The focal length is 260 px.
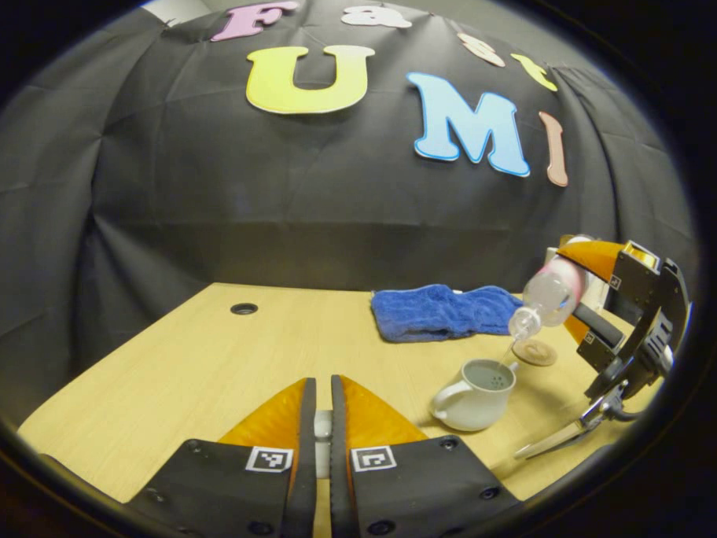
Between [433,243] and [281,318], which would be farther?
[433,243]

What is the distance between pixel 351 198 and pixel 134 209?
0.588 metres

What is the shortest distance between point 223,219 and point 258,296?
0.233 m

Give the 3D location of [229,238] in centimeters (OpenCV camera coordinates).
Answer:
(-31.8, -8.7, 56.0)

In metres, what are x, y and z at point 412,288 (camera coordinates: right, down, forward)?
(0.146, 0.058, 0.666)

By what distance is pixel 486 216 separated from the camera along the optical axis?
62.3 centimetres

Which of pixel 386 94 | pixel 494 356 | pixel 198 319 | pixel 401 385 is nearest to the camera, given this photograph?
pixel 401 385

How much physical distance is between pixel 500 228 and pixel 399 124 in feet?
1.375

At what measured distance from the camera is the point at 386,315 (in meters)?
0.471

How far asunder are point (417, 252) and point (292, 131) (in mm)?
461

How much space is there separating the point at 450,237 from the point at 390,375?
0.452m

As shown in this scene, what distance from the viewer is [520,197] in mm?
619

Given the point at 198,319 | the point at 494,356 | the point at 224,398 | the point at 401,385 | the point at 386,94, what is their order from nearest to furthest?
the point at 224,398 < the point at 401,385 < the point at 494,356 < the point at 198,319 < the point at 386,94

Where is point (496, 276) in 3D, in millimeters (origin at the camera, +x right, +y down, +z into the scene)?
(418, 24, 678)

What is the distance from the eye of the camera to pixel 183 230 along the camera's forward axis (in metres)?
0.525

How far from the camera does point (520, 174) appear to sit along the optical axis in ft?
1.946

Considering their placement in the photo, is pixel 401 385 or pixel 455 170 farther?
pixel 455 170

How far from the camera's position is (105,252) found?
445mm

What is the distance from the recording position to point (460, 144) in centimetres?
56.2

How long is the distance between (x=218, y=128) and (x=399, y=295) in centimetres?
63.0

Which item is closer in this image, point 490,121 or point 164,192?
point 164,192

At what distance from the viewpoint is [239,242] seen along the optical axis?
56.8 cm

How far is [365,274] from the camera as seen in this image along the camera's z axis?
0.638m
